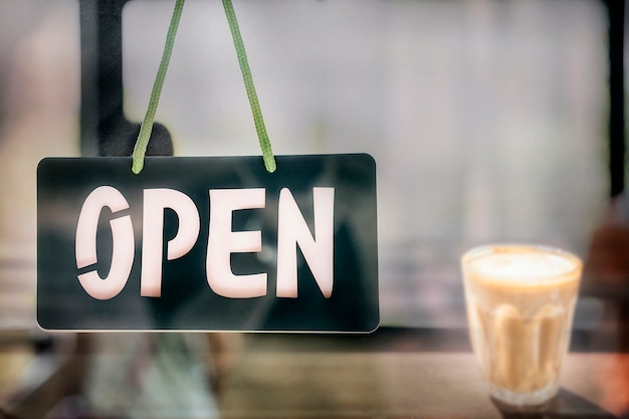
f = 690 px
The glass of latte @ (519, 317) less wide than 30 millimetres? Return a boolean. false
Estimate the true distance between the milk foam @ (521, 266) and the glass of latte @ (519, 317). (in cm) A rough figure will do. about 3 centimetres
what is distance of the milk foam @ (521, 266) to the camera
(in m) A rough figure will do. about 0.47 metres
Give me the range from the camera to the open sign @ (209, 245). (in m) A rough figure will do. about 0.48 metres
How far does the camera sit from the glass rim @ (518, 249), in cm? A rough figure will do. about 48 centimetres
